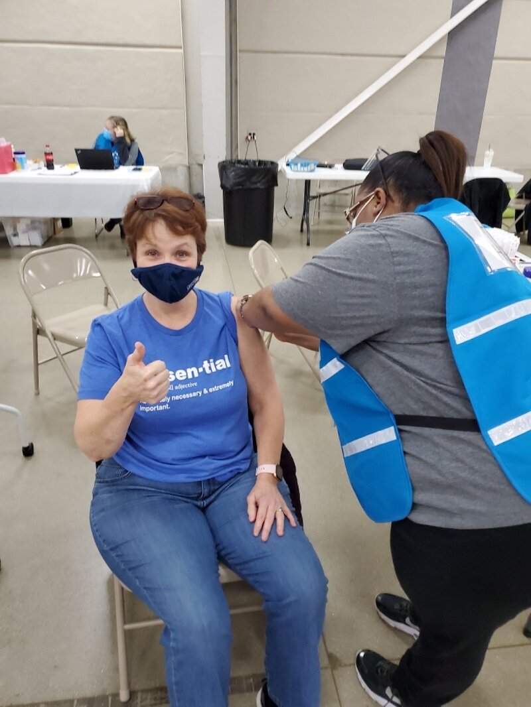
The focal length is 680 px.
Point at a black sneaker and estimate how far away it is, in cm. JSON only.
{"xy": [396, 613], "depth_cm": 209.6}
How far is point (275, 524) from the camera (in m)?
1.824
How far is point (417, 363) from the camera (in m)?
1.652
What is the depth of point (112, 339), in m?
1.863
